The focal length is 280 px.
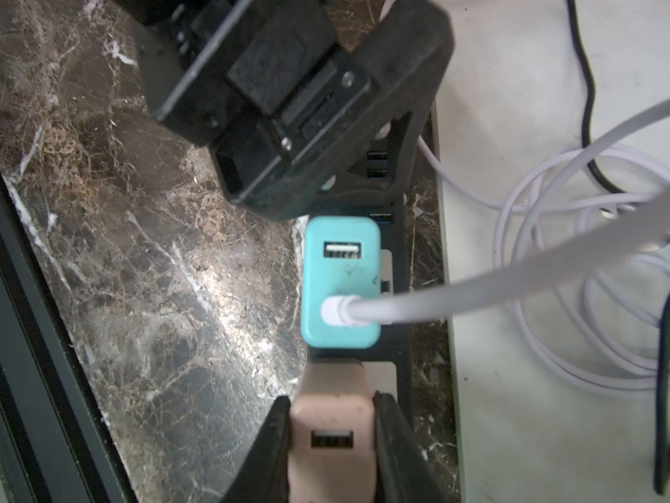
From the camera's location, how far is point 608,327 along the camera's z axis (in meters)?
0.147

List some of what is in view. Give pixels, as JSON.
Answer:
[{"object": "teal adapter", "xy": [341, 283]}, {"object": "black power strip", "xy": [403, 379]}]

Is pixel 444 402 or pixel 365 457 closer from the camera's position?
pixel 365 457

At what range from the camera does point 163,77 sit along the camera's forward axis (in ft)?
0.235

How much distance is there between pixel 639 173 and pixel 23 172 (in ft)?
1.261

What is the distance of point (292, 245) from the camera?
6.86 inches

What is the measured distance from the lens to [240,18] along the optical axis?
0.199 ft

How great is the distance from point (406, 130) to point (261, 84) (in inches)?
2.00

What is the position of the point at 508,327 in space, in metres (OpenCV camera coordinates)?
(0.091, 0.038, 0.149)

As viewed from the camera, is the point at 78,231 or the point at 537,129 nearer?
the point at 537,129

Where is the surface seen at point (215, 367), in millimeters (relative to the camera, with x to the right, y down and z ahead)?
(-71, 64, 167)

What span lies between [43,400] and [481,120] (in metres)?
0.304

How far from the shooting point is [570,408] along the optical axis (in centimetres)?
14.3

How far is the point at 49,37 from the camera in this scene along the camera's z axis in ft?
0.672

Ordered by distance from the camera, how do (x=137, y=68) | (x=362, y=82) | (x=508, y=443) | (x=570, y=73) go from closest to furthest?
(x=362, y=82)
(x=508, y=443)
(x=570, y=73)
(x=137, y=68)

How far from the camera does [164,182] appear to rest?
0.606 feet

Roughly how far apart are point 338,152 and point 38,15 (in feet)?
0.960

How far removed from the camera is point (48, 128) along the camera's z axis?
0.195 m
